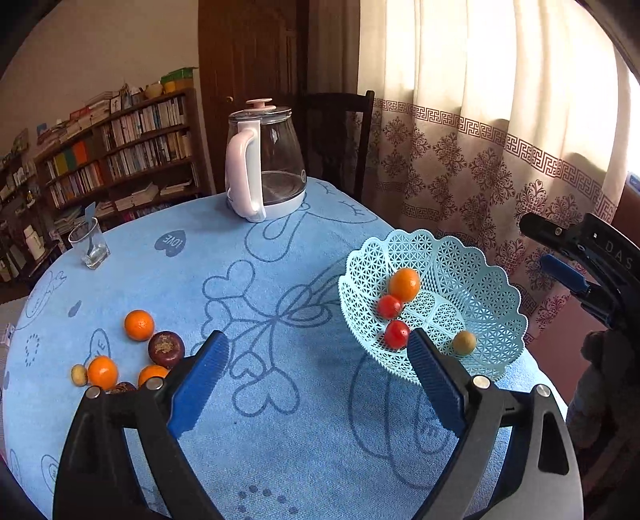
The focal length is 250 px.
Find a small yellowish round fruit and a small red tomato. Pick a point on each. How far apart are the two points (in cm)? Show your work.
Small yellowish round fruit: pixel (463, 343), depth ≈ 21.1 cm
Small red tomato: pixel (396, 335), depth ≈ 22.4 cm
Difference across the image ≈ 7.4 cm
Depth difference = 22.4 − 21.1 = 1.3 cm
Distance = √(difference across the image² + depth difference²) = √(7.4² + 1.3²) = 7.5 cm
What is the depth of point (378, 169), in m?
1.145
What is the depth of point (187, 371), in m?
0.075
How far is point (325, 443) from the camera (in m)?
0.166
